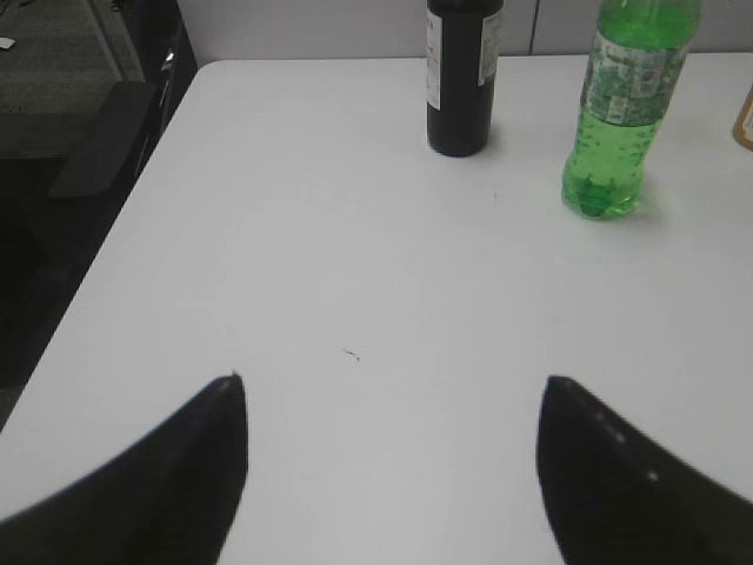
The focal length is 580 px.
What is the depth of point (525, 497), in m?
0.32
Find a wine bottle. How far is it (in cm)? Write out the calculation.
Position in the image: (464, 34)
Edge pixels: (427, 78), (494, 78)
Apparent span = 494 - 427 = 67 px
Physical span: about 5.5 cm
Distance from the camera = focal length * physical span / apparent span = 580 * 5.5 / 67 = 47.6 cm
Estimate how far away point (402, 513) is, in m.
0.32
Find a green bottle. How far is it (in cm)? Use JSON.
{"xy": [641, 40], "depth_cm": 34.8}
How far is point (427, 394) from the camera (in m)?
0.36
